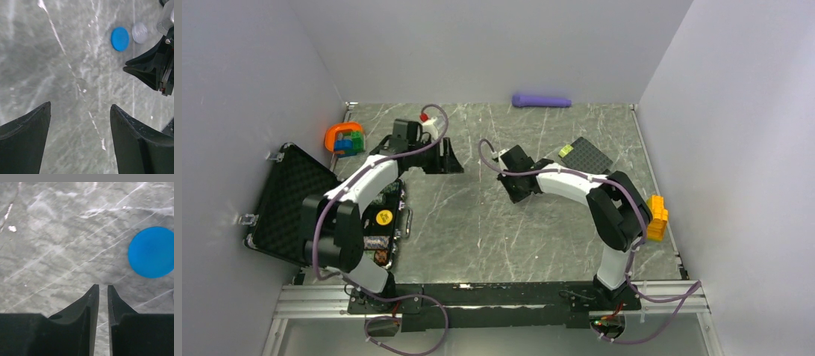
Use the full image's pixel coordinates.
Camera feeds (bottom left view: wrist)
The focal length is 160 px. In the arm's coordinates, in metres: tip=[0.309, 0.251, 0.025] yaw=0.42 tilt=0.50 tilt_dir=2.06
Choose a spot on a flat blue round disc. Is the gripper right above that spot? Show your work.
Flat blue round disc: at (155, 252)
Going straight down, the gripper lands at: (104, 280)
Error right in the picture ≈ 0.049 m
Error up in the picture ≈ 0.032 m
Picture right, in the arm's axes = (cos(yaw), sin(yaw)) = (cos(0.42), sin(0.42)) = (0.913, 0.408)
Picture up, in the arm's axes = (-sin(yaw), cos(yaw)) = (-0.408, 0.913)
Move = error right · picture right + error up · picture up = 0.049 · (0.913, 0.408) + 0.032 · (-0.408, 0.913) = (0.032, 0.049) m
Target = tip + move = (0.309, 0.251) + (0.032, 0.049) = (0.341, 0.300) m
Distance to move = √(0.032² + 0.049²) = 0.059 m
Lined up (within 0.02 m)? 0.059 ≥ 0.02, so no
